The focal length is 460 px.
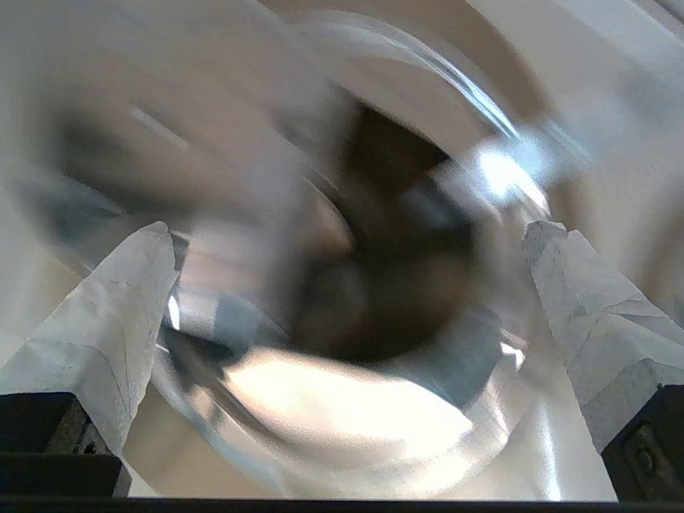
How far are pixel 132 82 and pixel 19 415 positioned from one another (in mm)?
175

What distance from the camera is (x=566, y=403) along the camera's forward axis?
30.8 centimetres

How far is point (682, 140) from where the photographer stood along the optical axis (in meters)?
0.38

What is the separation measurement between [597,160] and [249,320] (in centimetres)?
27.5

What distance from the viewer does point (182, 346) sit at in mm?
201

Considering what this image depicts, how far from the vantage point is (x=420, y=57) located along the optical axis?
0.27 meters

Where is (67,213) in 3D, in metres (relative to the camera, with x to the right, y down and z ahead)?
(-0.115, -0.018, 0.185)

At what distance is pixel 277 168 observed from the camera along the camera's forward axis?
0.758 feet

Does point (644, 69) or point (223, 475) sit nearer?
point (223, 475)

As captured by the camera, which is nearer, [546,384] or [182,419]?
[182,419]

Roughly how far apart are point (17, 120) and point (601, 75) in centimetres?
37.0

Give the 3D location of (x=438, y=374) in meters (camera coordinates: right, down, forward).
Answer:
(0.054, 0.066, 0.263)

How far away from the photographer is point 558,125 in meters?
0.33

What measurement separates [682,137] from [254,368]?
0.38 metres

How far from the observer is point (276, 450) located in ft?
0.70

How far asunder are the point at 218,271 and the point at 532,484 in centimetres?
23.1

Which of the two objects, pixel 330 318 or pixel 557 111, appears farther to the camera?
pixel 557 111

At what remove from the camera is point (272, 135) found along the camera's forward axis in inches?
9.09

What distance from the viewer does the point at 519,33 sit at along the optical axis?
0.31 meters

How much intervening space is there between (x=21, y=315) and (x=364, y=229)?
16.4 centimetres

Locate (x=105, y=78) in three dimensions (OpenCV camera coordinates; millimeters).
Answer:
(-104, -78, 196)
